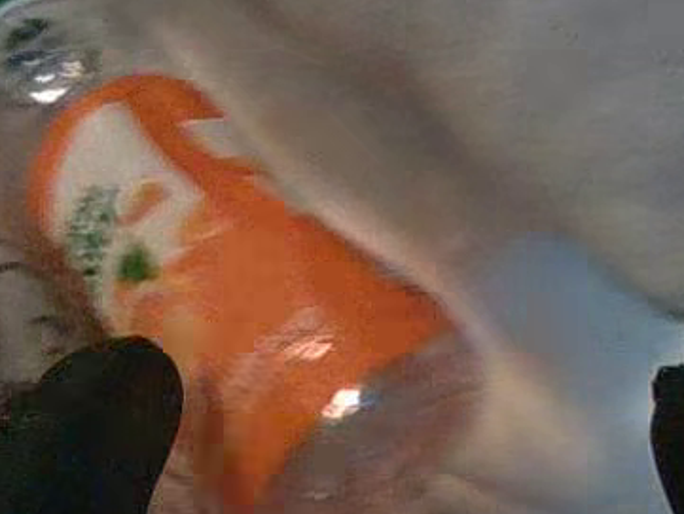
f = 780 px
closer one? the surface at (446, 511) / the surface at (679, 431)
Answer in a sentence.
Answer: The closer one is the surface at (679, 431).
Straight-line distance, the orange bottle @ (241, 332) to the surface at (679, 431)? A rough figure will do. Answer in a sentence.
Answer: I'd say 7 centimeters.
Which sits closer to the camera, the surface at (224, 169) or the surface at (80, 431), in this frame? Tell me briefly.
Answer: The surface at (80, 431).
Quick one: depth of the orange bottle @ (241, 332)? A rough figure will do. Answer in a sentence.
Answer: I'd say 13 centimeters.
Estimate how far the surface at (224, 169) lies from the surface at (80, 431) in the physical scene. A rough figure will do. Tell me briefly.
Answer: ~8 centimeters
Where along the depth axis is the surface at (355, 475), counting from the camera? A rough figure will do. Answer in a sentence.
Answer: Its depth is about 13 centimeters.
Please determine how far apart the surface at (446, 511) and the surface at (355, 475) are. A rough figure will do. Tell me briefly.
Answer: Straight line: 4 centimeters.
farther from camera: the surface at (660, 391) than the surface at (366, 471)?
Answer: No.
